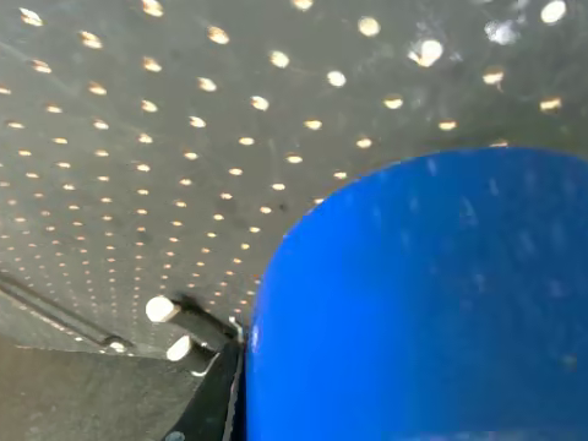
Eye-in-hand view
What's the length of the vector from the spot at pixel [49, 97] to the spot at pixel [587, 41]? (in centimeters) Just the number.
16.7
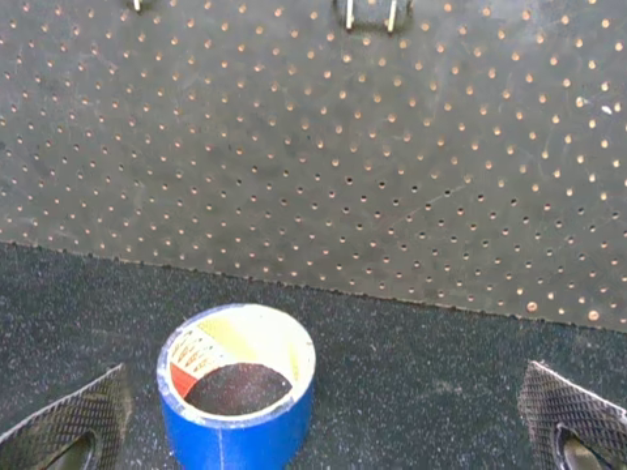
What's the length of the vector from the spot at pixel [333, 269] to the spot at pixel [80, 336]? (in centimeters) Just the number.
20.6
